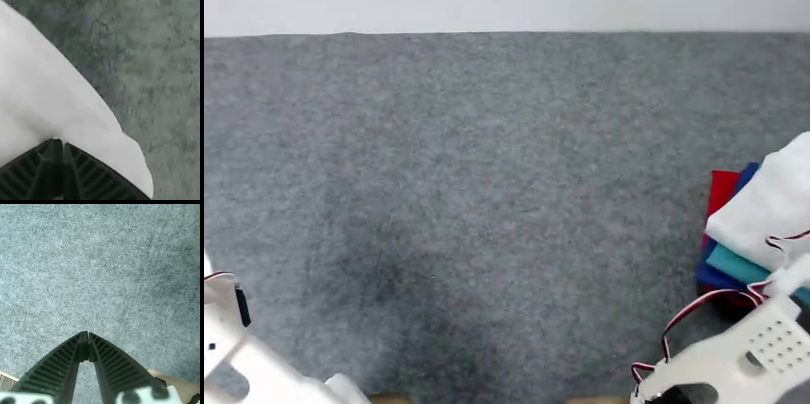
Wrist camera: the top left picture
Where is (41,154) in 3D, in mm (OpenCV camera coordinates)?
(-19, 18, 122)

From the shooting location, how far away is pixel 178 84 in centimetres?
24.6

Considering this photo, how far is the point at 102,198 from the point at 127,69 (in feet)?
0.438

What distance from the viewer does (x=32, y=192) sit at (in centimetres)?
10.3

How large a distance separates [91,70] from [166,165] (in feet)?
0.259

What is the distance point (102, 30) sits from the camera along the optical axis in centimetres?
21.7

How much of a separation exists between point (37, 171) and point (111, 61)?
119mm

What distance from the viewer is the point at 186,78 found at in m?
0.249

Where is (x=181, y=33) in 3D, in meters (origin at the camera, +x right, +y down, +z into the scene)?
(0.055, -0.044, 0.249)

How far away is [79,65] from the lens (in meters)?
0.207

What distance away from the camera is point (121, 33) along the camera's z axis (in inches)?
8.78

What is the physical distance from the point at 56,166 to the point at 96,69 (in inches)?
4.00

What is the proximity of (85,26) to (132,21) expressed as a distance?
34 millimetres

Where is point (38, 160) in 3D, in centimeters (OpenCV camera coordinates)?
(-2.0, 1.9, 11.9)

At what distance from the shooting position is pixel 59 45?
201 millimetres

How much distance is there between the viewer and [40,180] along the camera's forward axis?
0.111 m

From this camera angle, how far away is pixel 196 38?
256 millimetres

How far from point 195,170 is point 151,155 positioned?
0.126 feet
